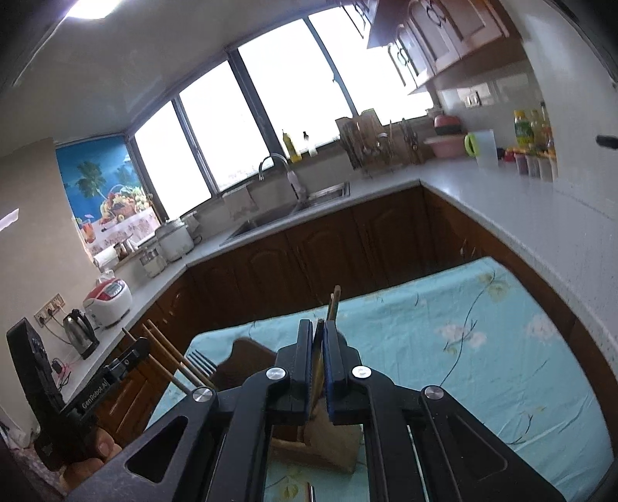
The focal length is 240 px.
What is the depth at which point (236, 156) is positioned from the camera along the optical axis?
5.647ft

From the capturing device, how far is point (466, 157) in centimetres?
101.8

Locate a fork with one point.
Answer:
(203, 361)

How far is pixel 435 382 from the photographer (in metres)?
0.26

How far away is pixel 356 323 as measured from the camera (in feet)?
1.39

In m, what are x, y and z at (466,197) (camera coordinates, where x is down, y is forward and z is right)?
(-0.203, 0.586, 0.457)

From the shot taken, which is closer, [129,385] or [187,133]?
[129,385]

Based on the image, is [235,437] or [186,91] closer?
[235,437]

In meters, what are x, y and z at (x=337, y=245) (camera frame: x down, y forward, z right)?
(-0.098, 1.179, 0.116)

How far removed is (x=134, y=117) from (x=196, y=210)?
1276 mm

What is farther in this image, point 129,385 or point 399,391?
point 129,385

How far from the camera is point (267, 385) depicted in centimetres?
7.2

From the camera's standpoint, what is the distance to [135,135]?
1.63 m

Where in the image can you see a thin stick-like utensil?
(333, 304)

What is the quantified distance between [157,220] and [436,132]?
8.045 feet

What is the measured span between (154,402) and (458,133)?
7.224ft

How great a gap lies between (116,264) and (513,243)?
205.8cm

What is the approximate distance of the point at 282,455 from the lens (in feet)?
0.68

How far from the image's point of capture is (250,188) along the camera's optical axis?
1.65m
